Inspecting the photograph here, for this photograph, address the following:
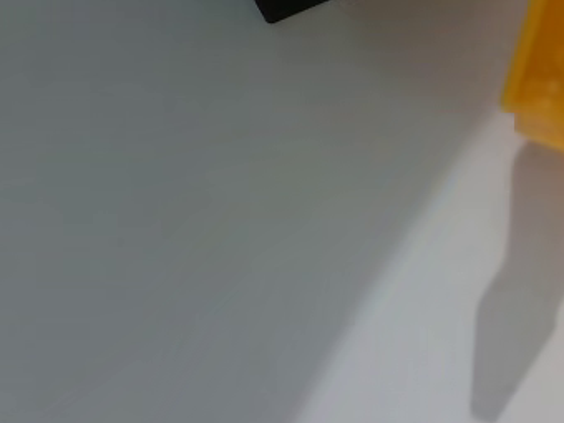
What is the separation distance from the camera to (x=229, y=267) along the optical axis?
0.24 metres

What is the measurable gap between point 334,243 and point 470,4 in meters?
0.07

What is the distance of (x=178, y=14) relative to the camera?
0.26m

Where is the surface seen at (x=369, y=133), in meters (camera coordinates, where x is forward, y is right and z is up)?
(0.246, 0.021, 0.019)

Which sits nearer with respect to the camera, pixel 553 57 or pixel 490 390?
pixel 553 57

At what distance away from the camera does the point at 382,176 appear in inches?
9.58

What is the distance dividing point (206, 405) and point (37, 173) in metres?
0.07

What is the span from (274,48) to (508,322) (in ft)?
0.29

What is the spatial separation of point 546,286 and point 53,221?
0.401 feet

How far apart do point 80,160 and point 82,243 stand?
0.02 metres

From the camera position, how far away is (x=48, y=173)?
0.852ft

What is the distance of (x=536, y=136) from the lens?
0.20m

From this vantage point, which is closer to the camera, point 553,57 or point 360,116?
point 553,57

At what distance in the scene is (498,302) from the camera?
9.13 inches

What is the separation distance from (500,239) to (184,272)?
0.249ft

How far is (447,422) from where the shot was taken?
0.749 ft

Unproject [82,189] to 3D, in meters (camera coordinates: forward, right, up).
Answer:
(0.257, -0.051, 0.006)

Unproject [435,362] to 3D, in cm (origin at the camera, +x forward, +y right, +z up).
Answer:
(23.2, 3.5, -3.5)

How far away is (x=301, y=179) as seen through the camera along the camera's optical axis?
0.810 ft

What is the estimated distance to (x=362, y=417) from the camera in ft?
0.76

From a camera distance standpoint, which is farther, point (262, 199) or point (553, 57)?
point (262, 199)
